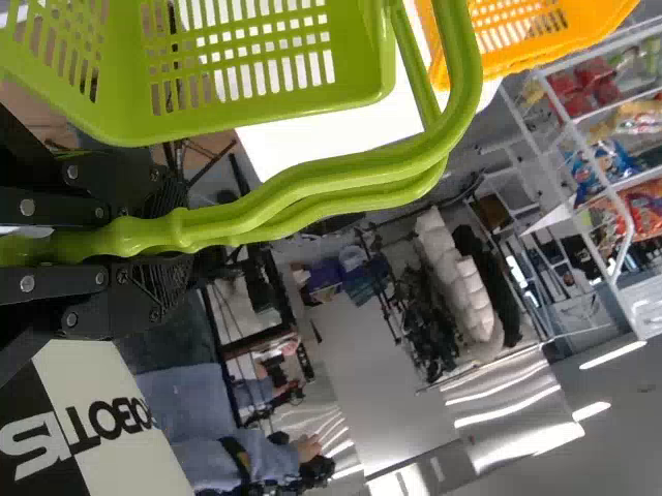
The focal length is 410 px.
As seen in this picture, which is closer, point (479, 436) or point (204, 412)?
point (204, 412)

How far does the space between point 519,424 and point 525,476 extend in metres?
0.496

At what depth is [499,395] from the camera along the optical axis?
355.5 centimetres

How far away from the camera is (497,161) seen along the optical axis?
3.467m

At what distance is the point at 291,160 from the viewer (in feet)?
3.059

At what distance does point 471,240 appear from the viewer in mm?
3518

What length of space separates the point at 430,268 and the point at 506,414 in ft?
4.732

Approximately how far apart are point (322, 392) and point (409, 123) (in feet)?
10.630

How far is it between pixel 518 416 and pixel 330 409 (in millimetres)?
1659

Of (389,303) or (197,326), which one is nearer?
(197,326)

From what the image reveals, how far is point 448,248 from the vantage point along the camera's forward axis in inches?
132.27

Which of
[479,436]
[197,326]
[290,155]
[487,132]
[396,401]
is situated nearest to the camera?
[290,155]

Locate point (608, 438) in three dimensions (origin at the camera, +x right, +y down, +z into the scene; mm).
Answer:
(2795, 1957, 4036)

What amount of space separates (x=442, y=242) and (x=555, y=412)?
6.037 feet

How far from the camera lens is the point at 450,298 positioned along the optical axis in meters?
3.513

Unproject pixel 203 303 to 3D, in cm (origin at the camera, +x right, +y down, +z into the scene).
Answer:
(-37.6, 17.6, 120.3)

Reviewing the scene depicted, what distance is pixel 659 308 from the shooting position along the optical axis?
1504 millimetres

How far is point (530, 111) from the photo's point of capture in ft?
5.517

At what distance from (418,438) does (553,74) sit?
4161mm

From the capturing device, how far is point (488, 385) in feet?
11.705

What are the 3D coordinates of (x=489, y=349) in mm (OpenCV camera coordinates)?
(1284, 852, 3256)

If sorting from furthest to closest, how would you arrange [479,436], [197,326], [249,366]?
[479,436]
[249,366]
[197,326]

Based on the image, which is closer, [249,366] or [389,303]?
[249,366]
